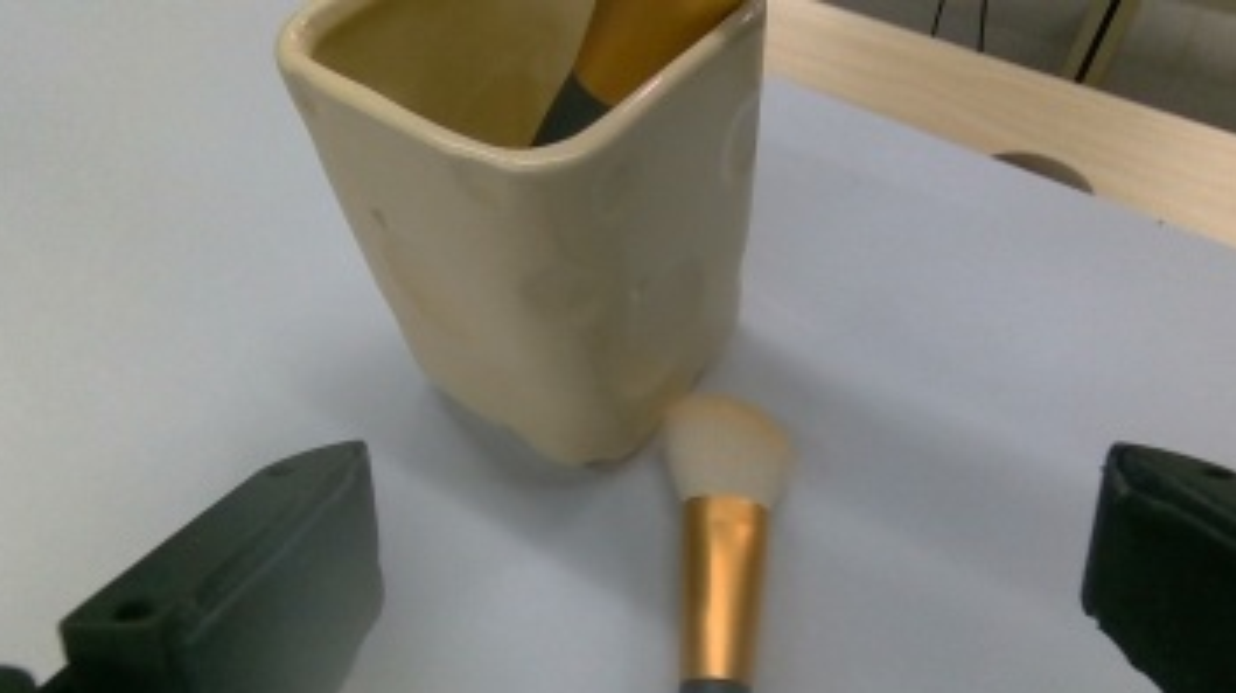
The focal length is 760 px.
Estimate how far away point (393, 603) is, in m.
0.198
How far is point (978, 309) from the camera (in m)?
0.250
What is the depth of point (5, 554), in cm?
20.8
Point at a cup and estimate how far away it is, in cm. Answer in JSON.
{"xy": [540, 246], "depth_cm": 14.2}
